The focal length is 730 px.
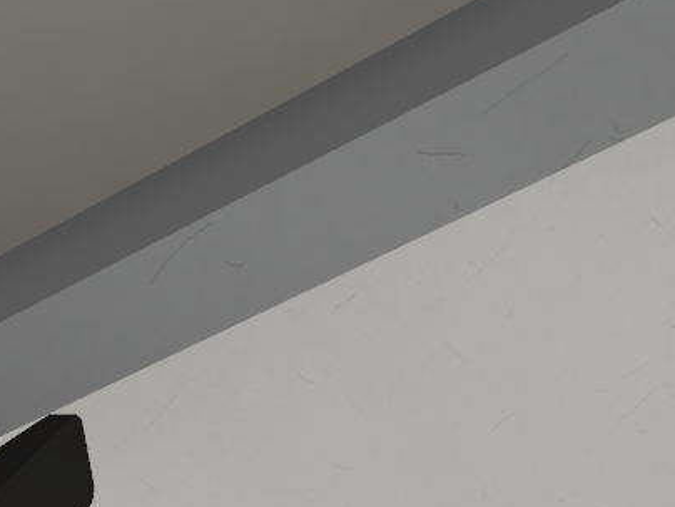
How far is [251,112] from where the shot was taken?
9.6 cm

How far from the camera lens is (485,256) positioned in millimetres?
94

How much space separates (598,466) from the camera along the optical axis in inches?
4.06

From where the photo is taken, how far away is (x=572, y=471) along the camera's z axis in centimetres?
10.4

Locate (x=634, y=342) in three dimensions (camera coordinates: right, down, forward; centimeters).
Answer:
(4.0, 1.2, 9.5)

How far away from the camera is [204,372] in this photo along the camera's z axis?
0.10 meters

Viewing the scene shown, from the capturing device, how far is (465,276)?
0.312 ft

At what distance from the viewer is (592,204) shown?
89mm

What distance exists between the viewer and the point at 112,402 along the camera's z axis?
109 millimetres

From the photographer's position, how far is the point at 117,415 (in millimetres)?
110

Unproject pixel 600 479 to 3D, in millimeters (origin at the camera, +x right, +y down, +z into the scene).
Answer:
(39, 33, 104)

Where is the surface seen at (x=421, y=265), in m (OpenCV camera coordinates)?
(0.011, 0.002, 0.095)
